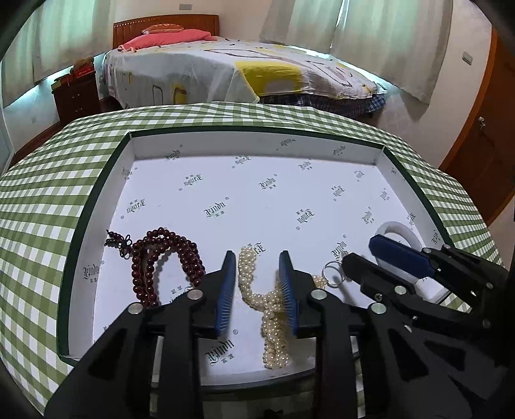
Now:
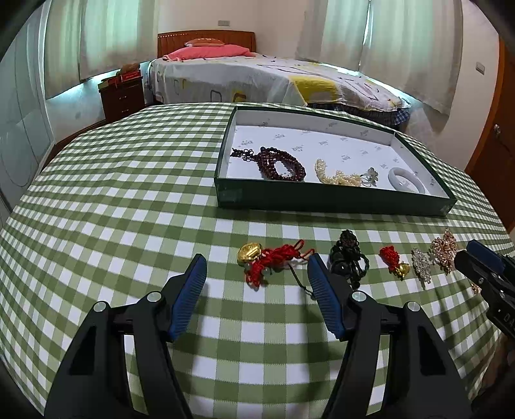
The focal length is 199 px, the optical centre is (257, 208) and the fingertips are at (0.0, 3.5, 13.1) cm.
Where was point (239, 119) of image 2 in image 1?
[137, 150]
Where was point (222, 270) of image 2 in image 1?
out of view
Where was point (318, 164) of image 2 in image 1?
[243, 258]
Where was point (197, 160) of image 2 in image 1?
[53, 246]
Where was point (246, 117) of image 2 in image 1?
[146, 147]
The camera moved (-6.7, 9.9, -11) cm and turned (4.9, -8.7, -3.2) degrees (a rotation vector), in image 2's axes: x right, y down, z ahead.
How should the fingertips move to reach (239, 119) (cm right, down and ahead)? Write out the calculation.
Same point in image 1: (137, 150)
Lens distortion: too large to triangulate
Depth by eye ≈ 31.2 cm
Right of the camera ≈ -3.1 cm
Down from the camera ≈ -15.0 cm
Offset = (right, down, depth) - fingertips = (-3.1, -15.0, 31.2) - (0.0, 3.5, 13.1) = (-3.1, -18.5, 18.1) cm
Between the fingers? no
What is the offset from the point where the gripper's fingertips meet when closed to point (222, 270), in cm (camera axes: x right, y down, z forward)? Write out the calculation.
Same point in image 1: out of view, so can't triangulate
Depth by eye ≈ 13.8 cm
Right of the camera ≈ -2.6 cm
Down from the camera ≈ 4.6 cm
Offset = (right, down, depth) - fingertips = (-2.6, 4.6, 13.8) - (0.0, 3.5, 13.1) = (-2.6, 1.1, 0.7) cm
Between the fingers? maybe
